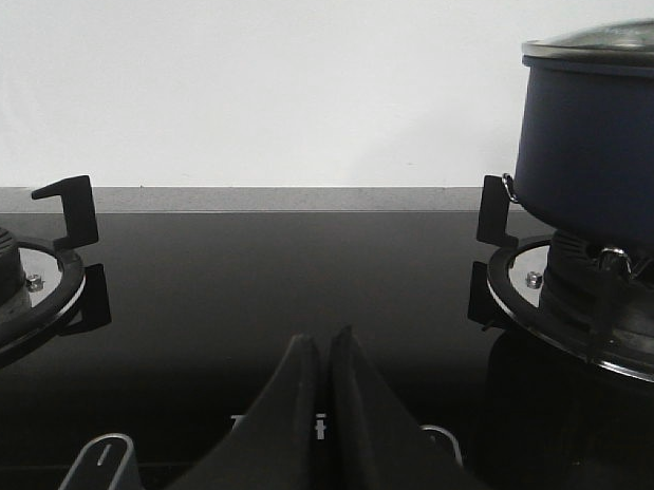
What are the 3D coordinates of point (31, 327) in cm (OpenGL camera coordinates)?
(-16.0, -4.5, -28.6)

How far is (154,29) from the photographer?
1.605 feet

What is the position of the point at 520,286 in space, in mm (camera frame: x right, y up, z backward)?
(120, -26, -327)

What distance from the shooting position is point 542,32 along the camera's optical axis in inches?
19.96

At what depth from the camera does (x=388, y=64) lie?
0.513m

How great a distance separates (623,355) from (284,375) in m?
0.232

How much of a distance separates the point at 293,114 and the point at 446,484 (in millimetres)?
492

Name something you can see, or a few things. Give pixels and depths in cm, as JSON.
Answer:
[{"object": "light grey rounded bracket", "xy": [104, 462], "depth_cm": 15.8}]

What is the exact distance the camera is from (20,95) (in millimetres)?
509

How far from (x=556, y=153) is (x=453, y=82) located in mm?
284

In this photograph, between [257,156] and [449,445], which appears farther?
[257,156]

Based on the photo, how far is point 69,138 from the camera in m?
0.528

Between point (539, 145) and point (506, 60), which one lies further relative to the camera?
point (506, 60)

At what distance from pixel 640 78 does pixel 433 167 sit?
340 millimetres

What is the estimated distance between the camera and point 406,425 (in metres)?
0.080

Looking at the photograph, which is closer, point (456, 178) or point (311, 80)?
point (311, 80)

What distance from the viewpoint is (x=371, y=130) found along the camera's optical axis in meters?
0.537

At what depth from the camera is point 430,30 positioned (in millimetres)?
502
